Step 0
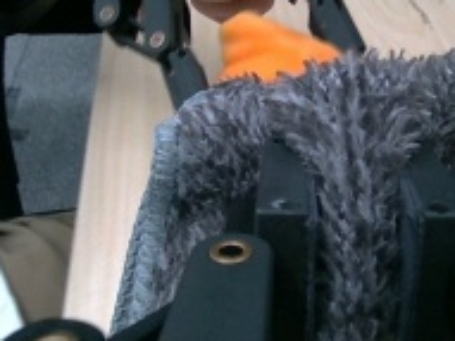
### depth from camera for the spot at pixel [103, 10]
Close to 194 millimetres.

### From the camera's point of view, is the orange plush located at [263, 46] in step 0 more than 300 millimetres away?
No

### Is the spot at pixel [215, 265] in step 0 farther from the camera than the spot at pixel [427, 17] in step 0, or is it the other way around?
The spot at pixel [427, 17] in step 0 is deeper.

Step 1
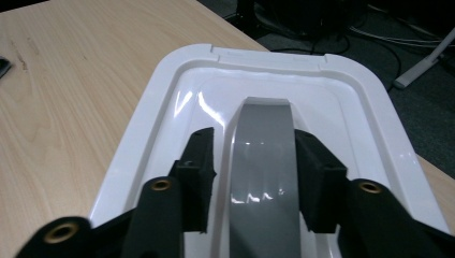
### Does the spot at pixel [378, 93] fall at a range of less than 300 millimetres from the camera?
Yes

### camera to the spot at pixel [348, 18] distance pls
About 1633 millimetres from the camera.

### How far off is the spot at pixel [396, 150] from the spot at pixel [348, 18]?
That's roughly 1849 millimetres.

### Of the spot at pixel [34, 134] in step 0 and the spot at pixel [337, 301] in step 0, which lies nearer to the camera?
The spot at pixel [337, 301] in step 0 sits closer.

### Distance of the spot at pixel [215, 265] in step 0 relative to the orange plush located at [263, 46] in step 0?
The distance is about 73 millimetres.

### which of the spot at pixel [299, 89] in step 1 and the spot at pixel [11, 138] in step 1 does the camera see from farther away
I think the spot at pixel [11, 138] in step 1.

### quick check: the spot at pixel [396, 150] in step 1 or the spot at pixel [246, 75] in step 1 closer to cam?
The spot at pixel [396, 150] in step 1 sits closer.

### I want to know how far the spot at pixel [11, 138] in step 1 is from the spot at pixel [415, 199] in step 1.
Close to 395 millimetres.

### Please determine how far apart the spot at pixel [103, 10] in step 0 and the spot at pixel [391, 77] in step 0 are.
Roughly 138 millimetres in a straight line.

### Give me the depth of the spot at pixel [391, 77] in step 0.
It's about 86 millimetres away.

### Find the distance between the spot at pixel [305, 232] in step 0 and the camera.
The camera is 70 millimetres from the spot at pixel [305, 232] in step 0.

